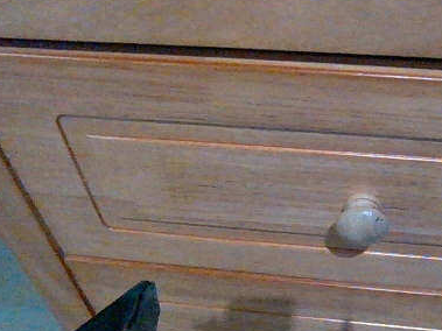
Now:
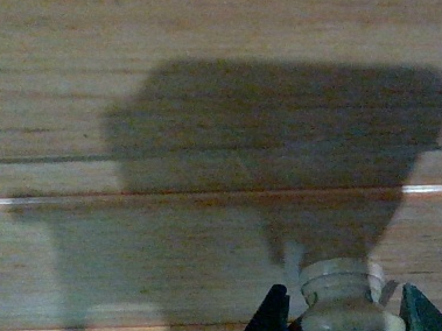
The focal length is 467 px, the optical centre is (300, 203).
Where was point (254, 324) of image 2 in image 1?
on the gripper
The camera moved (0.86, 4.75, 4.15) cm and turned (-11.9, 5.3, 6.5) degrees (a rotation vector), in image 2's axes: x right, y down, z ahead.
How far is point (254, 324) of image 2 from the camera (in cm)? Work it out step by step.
In image 1: it moves with the camera, so can't triangulate
Estimated depth ≈ 7.9 cm
